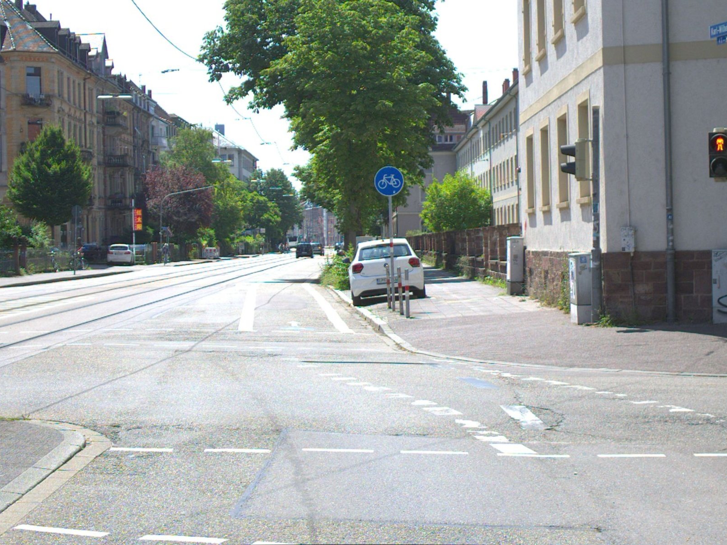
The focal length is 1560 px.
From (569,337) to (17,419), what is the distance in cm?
1123

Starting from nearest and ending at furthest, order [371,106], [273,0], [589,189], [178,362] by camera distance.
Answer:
[178,362]
[589,189]
[371,106]
[273,0]

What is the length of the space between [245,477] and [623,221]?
14072 mm

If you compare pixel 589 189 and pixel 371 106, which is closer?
pixel 589 189

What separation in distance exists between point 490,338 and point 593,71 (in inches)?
199

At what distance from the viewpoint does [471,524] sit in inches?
341

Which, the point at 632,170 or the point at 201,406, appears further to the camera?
the point at 632,170

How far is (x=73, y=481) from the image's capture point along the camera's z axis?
9.95 metres

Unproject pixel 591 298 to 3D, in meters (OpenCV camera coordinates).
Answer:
(3.48, 0.39, 23.83)

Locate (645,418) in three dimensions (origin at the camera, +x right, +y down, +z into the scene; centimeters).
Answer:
(240, 123, 1326)

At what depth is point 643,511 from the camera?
360 inches

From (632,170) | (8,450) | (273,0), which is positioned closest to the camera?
(8,450)

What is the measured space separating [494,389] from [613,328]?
7705 millimetres

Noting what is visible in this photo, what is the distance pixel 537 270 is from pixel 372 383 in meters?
18.6

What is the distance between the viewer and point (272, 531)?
8338 millimetres

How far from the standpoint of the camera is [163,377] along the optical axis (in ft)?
56.8

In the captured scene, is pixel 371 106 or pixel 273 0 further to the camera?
pixel 273 0

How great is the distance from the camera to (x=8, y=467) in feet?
33.7

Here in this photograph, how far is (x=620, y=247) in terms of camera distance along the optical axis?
23266mm

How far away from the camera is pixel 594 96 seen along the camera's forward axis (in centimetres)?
2546

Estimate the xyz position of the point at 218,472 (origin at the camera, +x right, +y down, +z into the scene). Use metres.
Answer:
(-0.96, 1.31, 10.26)

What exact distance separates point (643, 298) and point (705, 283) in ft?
3.06

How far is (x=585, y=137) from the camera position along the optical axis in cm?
2689
